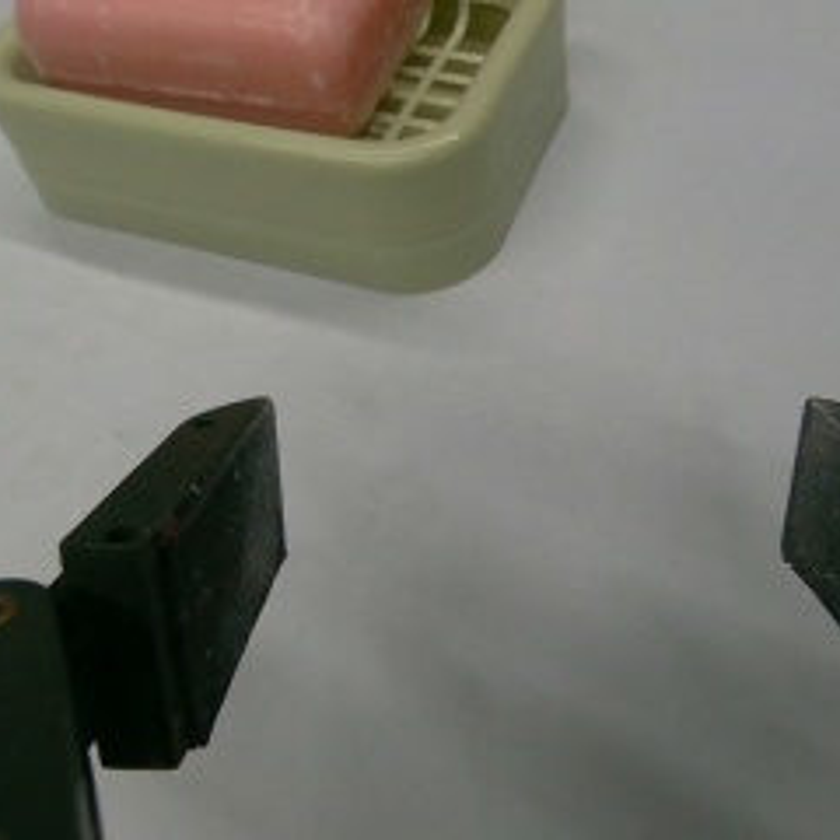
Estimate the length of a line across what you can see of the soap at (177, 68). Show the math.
Real size ≈ 7.9 cm
Edges: (33, 68), (397, 68)
Size in pixels = 397 − 33 = 364 px
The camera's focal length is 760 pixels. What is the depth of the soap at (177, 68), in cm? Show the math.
Distance from the camera = focal length × real size ÷ size in pixels = 760 × 7.9 ÷ 364 = 16.5 cm
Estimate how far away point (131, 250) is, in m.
0.179
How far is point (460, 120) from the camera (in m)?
0.142
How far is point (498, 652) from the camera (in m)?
0.123
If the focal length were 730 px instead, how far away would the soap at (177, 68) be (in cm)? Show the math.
Distance from the camera = focal length × real size ÷ size in pixels = 730 × 7.9 ÷ 364 = 15.8 cm
